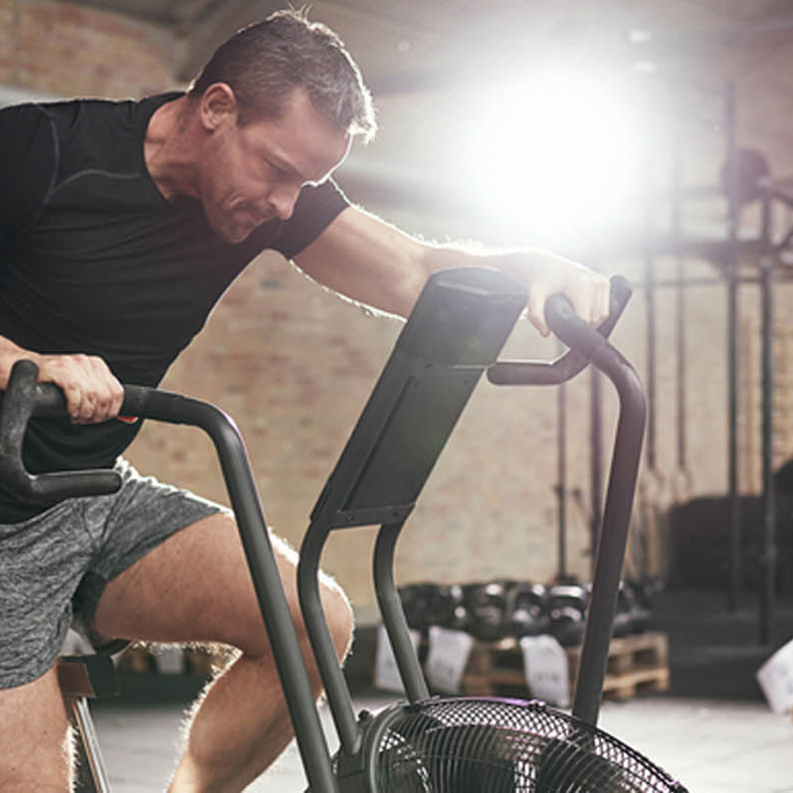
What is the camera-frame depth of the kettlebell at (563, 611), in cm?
608.6
